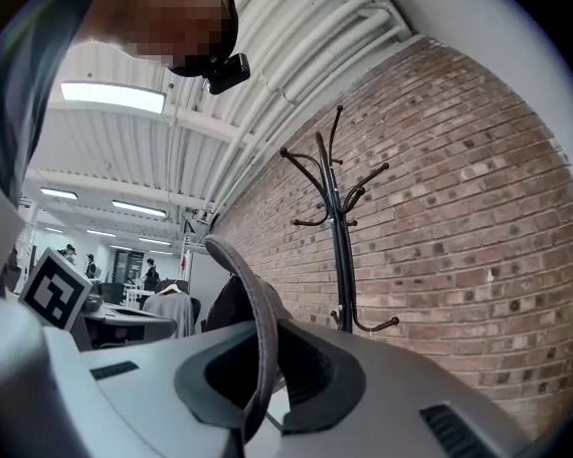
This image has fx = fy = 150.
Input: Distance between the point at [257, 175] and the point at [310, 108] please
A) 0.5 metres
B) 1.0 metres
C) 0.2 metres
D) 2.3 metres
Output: B
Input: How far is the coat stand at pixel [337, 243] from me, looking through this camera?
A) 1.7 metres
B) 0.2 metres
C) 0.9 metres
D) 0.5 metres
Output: D
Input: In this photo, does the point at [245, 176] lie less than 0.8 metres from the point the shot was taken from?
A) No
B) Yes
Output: A
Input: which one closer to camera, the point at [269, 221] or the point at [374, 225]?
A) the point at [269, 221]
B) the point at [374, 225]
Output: B
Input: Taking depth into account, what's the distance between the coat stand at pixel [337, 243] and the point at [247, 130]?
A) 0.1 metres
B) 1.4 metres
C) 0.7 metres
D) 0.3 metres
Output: B
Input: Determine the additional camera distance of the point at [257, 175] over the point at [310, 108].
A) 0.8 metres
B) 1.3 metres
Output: A
